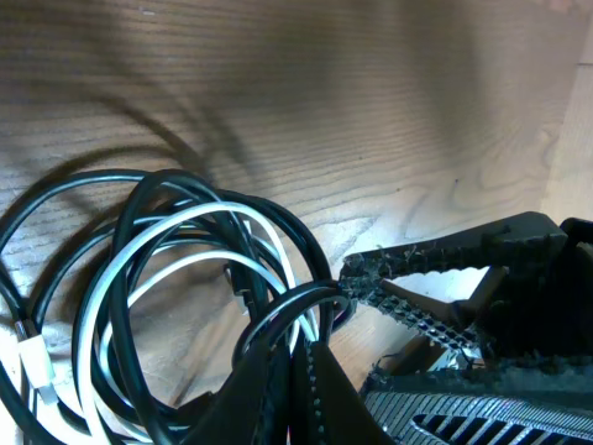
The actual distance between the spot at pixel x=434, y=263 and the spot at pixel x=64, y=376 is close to fifteen centimetres.
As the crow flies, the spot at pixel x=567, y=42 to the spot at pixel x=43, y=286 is seventy-five centimetres.
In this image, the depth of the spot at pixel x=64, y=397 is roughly seventeen centimetres.
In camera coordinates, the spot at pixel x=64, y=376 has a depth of sixteen centimetres.
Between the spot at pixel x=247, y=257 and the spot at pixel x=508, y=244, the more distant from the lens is the spot at pixel x=247, y=257.
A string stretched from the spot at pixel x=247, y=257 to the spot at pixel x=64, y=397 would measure ten centimetres.
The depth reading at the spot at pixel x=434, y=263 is fourteen centimetres.
